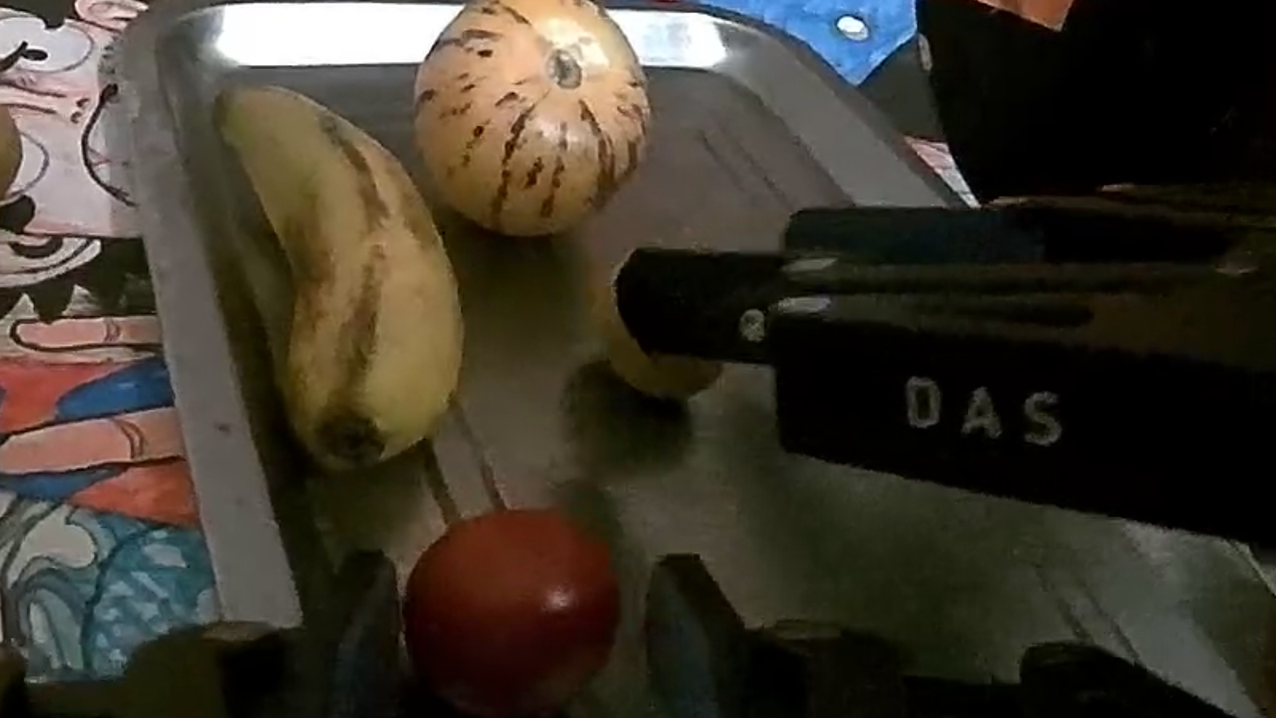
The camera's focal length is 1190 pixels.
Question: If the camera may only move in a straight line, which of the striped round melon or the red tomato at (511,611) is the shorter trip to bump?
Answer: the red tomato

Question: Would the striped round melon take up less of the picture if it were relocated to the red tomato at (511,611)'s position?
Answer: no

